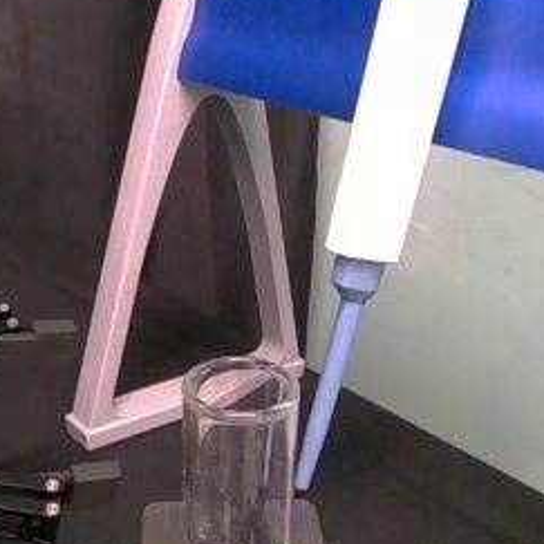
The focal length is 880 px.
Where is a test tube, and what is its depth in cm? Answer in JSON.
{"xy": [240, 399], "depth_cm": 14.0}
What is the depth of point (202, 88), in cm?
46.8
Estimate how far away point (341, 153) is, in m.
0.887
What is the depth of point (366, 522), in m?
0.456
